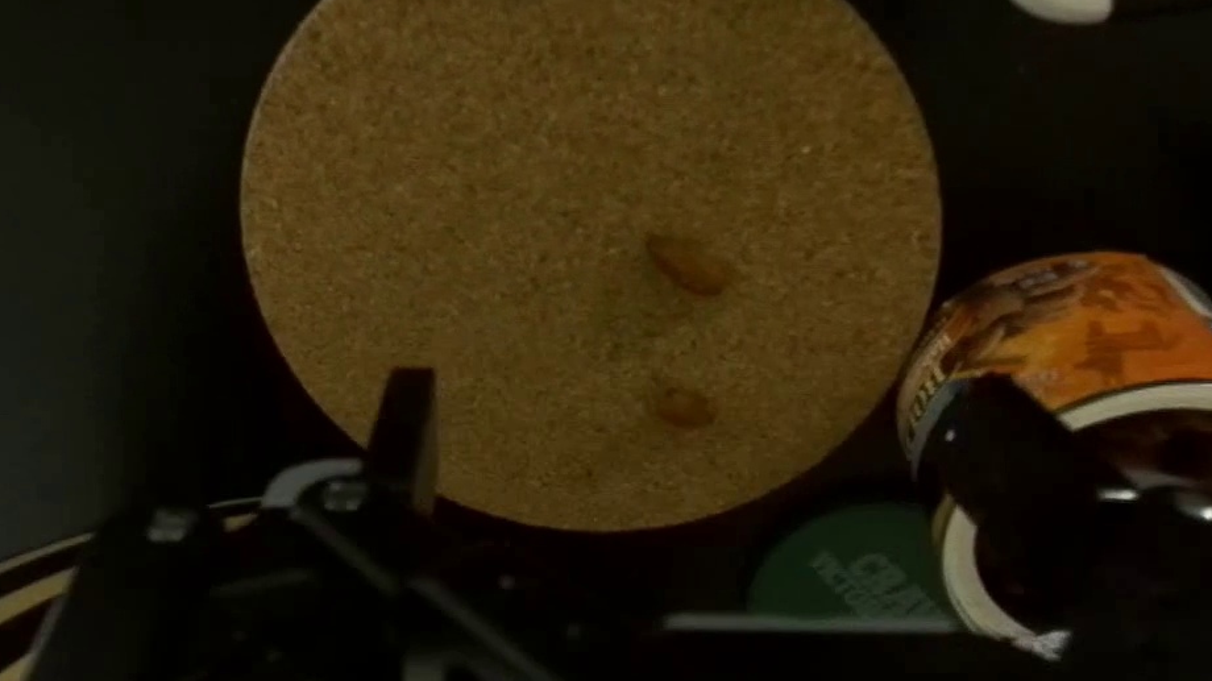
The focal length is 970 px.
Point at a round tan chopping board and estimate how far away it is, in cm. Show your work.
Pixel: (584, 78)
Opposite edges: (302, 23), (880, 395)
Size in the image = √((880 − 302)² + (395 − 23)²) = 687 px
Actual size ≈ 17.5 cm
Distance from the camera = focal length × actual size / size in the image = 970 × 17.5 / 687 = 24.7 cm
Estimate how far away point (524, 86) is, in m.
0.229
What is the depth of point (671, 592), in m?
0.314
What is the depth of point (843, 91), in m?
0.220
